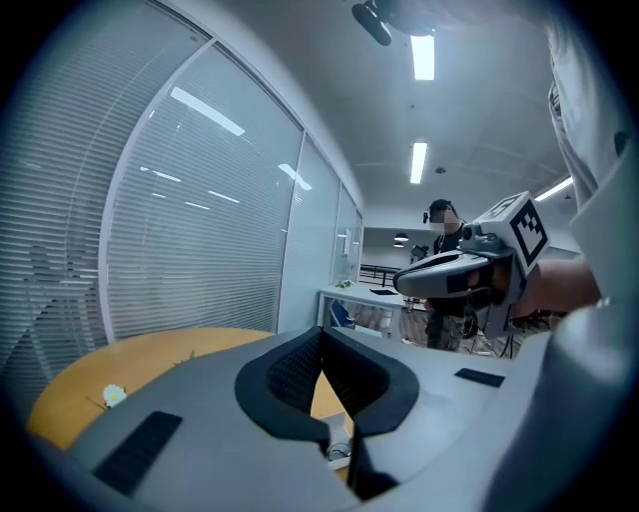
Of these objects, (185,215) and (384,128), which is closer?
(185,215)

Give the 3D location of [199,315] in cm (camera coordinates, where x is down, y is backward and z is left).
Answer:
(32.4, -65.6, 65.7)

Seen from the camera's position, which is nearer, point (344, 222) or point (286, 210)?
point (286, 210)

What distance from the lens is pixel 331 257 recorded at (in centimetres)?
226.1

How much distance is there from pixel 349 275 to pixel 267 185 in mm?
2657

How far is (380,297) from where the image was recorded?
1721 millimetres

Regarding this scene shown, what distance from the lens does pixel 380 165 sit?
3391 millimetres

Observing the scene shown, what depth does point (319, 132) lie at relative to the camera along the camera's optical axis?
1.626 m

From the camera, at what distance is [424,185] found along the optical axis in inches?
146.29

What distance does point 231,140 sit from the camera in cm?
70.9

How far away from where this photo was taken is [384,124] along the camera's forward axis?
7.245ft

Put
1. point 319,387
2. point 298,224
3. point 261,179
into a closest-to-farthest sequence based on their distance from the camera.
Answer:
point 319,387 < point 261,179 < point 298,224

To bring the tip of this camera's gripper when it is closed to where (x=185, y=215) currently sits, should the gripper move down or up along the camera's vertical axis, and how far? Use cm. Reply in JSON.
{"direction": "up", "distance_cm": 24.9}

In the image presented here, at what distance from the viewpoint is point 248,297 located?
970 millimetres

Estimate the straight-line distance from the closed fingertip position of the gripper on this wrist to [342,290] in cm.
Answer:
190.4

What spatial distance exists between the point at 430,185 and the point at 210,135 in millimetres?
5133

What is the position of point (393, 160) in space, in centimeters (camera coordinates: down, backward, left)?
(-233.4, -312.8, -179.5)

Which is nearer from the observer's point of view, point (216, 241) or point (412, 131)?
point (216, 241)

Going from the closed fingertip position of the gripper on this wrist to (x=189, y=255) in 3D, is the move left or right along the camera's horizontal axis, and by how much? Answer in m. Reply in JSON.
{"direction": "left", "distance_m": 0.662}

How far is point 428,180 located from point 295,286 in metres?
4.660

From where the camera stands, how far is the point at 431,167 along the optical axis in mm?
3039

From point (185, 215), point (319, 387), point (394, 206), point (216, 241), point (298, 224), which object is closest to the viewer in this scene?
point (319, 387)

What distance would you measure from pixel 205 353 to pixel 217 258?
503 mm

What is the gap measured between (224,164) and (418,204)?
4.641 meters

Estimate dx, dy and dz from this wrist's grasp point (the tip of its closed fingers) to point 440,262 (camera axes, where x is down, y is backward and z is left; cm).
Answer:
(-4.4, -6.4, -15.6)

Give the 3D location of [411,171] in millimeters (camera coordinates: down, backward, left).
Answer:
(-1602, -2395, -1734)
